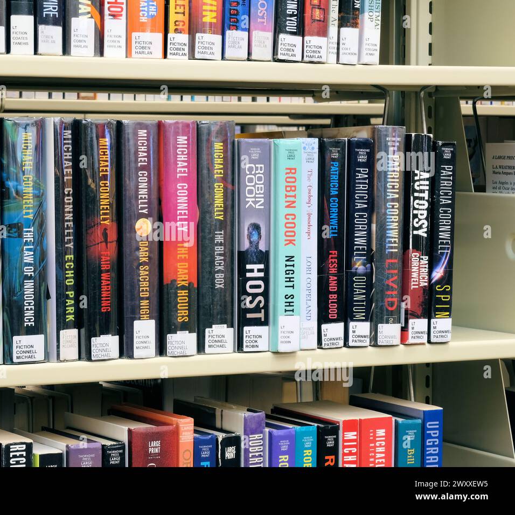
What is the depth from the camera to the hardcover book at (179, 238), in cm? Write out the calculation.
Edges: (177, 120), (181, 355)
Real size across the line of sight ≈ 32.4 cm
Apparent size = sqrt((181 - 177)^2 + (355 - 120)^2) = 235 px
Focal length ≈ 830 px
Depth = focal length * real size / apparent size = 830 * 32.4 / 235 = 114.4 cm
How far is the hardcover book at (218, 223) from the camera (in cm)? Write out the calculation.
Edges: (215, 120), (215, 353)
Real size across the line of sight ≈ 32.5 cm
Apparent size = 353 - 120 = 233 px
Depth = focal length * real size / apparent size = 830 * 32.5 / 233 = 115.8 cm
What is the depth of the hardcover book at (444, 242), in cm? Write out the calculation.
Edges: (444, 141), (439, 342)
Real size across the line of sight ≈ 30.9 cm
Apparent size = sqrt((444 - 439)^2 + (342 - 141)^2) = 201 px
Depth = focal length * real size / apparent size = 830 * 30.9 / 201 = 127.6 cm
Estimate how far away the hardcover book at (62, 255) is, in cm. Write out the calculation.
Edges: (62, 118), (63, 362)
Real size across the line of sight ≈ 32.3 cm
Apparent size = sqrt((63 - 62)^2 + (362 - 118)^2) = 244 px
Depth = focal length * real size / apparent size = 830 * 32.3 / 244 = 109.9 cm
